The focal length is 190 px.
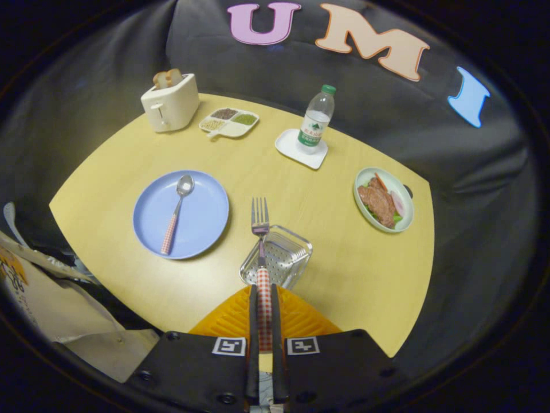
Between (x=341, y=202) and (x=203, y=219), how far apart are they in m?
0.312

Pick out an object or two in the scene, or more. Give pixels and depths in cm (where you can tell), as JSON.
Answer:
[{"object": "wire cutlery holder", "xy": [279, 259]}, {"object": "spoon", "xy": [176, 212], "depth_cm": 34.8}, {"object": "blue plate", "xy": [205, 221], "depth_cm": 35.3}, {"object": "fork", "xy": [260, 241]}]

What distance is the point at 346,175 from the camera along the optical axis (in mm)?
472

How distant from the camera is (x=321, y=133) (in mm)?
424

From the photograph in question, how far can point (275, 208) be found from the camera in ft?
1.294

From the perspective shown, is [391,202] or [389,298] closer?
[389,298]

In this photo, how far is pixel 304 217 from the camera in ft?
1.289

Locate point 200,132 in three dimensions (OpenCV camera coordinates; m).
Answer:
(-0.223, -0.261, 0.497)

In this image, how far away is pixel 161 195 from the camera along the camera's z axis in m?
0.367

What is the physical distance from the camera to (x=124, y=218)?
33.4 cm

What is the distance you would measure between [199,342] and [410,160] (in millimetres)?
789

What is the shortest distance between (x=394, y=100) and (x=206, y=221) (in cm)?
69.1

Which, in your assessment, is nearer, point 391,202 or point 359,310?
point 359,310

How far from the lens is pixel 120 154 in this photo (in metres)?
0.429

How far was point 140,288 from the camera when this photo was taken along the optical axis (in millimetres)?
266

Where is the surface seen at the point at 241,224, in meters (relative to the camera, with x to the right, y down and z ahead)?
(-0.066, 0.041, 0.366)

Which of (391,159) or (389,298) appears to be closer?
(389,298)

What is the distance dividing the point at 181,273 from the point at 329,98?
513 mm
